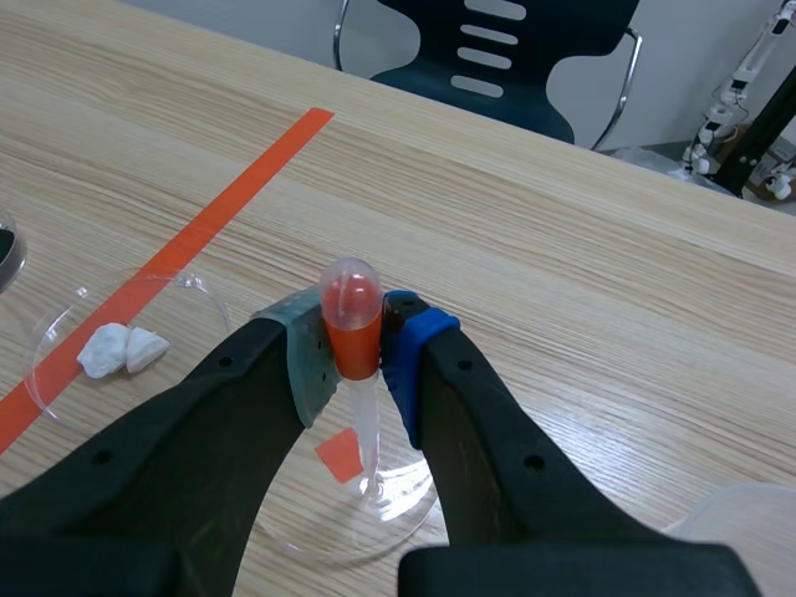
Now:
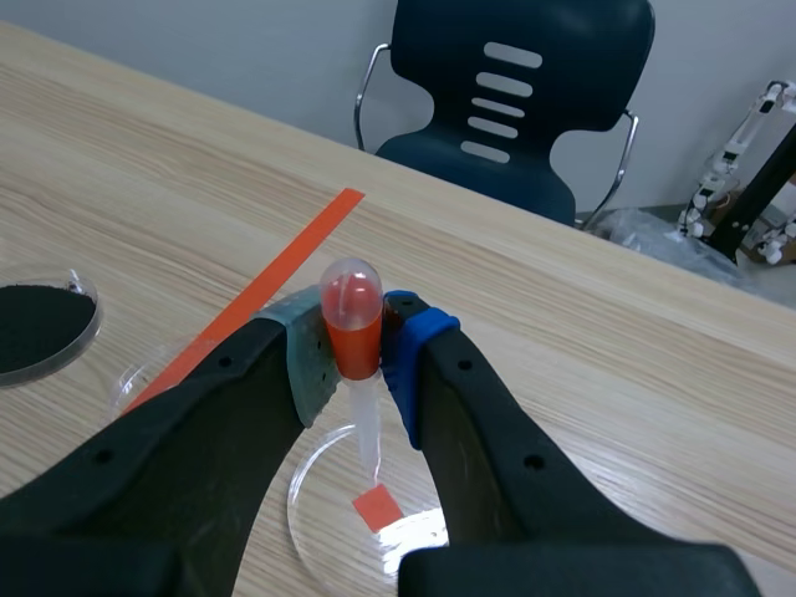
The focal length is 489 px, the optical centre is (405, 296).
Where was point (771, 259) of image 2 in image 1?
[780, 194]
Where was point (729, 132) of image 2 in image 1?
[738, 59]
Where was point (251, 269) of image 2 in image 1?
[203, 197]
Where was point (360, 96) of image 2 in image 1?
[338, 26]
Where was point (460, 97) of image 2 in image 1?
[448, 25]
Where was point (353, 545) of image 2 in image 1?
[316, 497]
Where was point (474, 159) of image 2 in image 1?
[465, 94]
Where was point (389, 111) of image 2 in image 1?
[373, 46]
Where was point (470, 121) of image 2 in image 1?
[460, 52]
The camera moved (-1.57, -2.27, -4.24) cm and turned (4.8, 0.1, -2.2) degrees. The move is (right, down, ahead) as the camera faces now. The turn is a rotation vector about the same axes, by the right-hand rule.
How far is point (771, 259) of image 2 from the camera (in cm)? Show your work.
Match in image 1: (780, 194)
Lens distortion: small
Corrected for the turn = (780, 194) rotated by (-4.8, -0.1, 2.2) degrees = (777, 250)
Parallax in y = 250 - 259 = -9 px, too small to triangulate
Depth by eye ≈ 152.6 cm
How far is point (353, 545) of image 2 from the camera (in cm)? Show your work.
Match in image 1: (316, 497)
Lens distortion: small
Corrected for the turn = (316, 497) rotated by (-4.8, -0.1, 2.2) degrees = (303, 543)
Parallax in x = 303 - 353 = -50 px
Pixels from centre = 303 - 405 = -102 px
Depth = (focal length * move right - pixels from centre * move ahead) / parallax = (489 * (-1.57) - (-102) * (-4.24)) / (-50) = (-767.73 - 432.48) / (-50) = -1200.21 / (-50) = 24.0 cm
